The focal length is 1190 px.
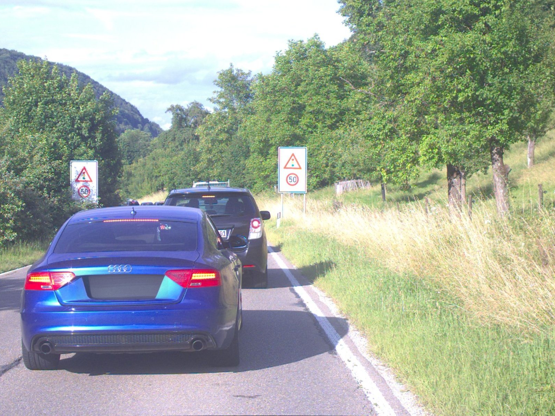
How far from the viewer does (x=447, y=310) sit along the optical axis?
13092 mm

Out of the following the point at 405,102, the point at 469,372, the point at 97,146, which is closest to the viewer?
the point at 469,372

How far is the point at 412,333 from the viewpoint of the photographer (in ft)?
38.8

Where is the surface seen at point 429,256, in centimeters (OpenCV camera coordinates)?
(228, 72, 1786)

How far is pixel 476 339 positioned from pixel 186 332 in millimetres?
3060

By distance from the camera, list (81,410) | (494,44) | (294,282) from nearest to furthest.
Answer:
(81,410) → (294,282) → (494,44)

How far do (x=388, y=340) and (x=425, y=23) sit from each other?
14.4 metres

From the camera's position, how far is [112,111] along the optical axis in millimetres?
60615

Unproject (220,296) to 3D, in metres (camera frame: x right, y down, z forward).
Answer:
(-0.45, 0.68, 9.22)

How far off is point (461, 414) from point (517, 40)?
57.4 feet

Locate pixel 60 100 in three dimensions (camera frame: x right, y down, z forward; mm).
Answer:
(-10955, -5377, 59665)

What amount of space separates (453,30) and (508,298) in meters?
13.7

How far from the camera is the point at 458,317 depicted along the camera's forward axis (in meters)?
11.9

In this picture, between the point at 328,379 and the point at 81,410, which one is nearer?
the point at 81,410

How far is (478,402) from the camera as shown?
801 centimetres

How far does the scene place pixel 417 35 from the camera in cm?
2622

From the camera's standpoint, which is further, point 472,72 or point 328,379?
point 472,72

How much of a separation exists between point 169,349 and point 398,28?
18.1 metres

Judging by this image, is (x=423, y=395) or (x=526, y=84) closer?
(x=423, y=395)

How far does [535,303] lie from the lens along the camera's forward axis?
1093 centimetres

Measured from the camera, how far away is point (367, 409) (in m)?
8.36

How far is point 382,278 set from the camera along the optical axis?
1651 cm

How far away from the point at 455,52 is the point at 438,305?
1155 cm
